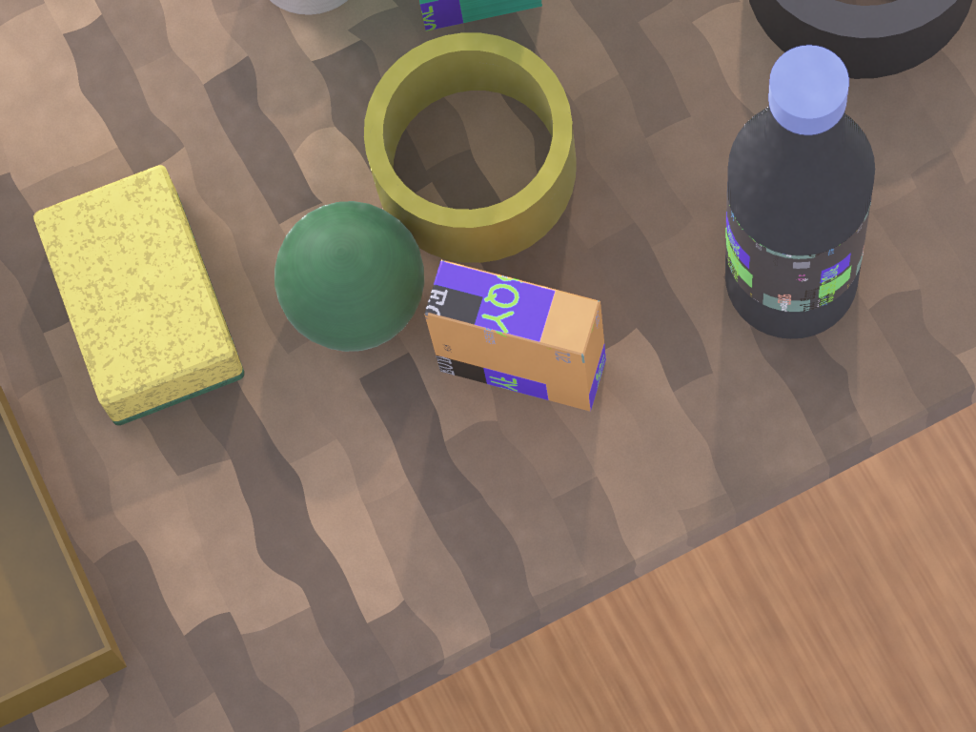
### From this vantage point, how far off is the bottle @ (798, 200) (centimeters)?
approx. 123 centimetres

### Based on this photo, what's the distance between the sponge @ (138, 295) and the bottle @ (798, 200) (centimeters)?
approx. 31 centimetres

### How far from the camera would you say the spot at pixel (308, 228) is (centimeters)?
approx. 135 centimetres

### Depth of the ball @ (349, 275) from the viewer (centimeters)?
approx. 134 centimetres

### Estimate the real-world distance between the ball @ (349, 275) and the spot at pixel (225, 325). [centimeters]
approx. 7 centimetres

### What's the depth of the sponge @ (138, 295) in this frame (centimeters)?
approx. 137 centimetres

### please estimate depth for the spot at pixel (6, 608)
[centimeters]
approx. 137 centimetres

